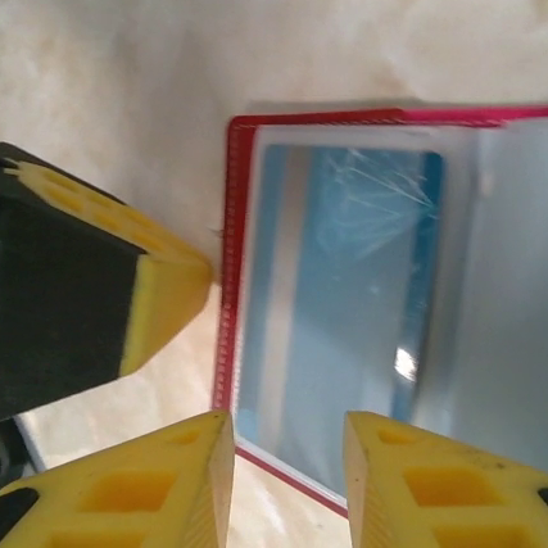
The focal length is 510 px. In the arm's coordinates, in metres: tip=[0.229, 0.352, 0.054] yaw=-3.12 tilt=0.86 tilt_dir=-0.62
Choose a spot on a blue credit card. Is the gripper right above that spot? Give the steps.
Blue credit card: at (344, 221)
Going straight down, the gripper lands at: (389, 396)
Gap right in the image ≈ -0.012 m
Gap up in the image ≈ 0.042 m
Image right, in the arm's axes = (cos(yaw), sin(yaw)) = (cos(-3.12), sin(-3.12)) = (-1.000, -0.022)
Image up, in the arm's axes = (-sin(yaw), cos(yaw)) = (0.022, -1.000)
Move = gap right × image right + gap up × image up = -0.012 × (-1.000, -0.022) + 0.042 × (0.022, -1.000) = (0.013, -0.042) m
New position = tip + move = (0.229, 0.352) + (0.013, -0.042) = (0.242, 0.310) m
Length of the move = √(0.013² + (-0.042)²) = 0.044 m
Lined up (within 0.02 m)? 0.044 ≥ 0.02, so no
